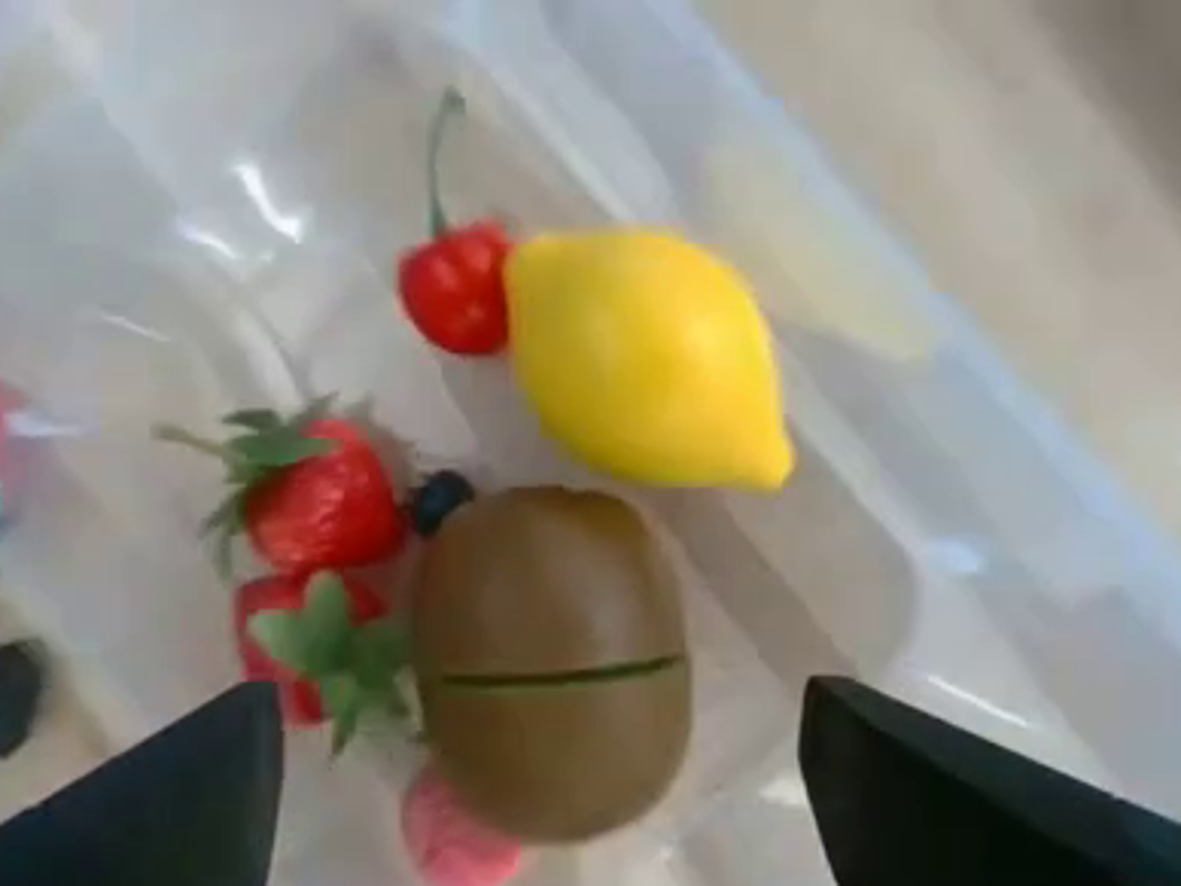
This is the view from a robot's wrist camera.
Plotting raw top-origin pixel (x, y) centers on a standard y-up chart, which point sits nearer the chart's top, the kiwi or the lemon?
the kiwi

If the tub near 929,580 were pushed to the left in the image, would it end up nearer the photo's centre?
yes

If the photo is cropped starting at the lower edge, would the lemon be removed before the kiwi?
no

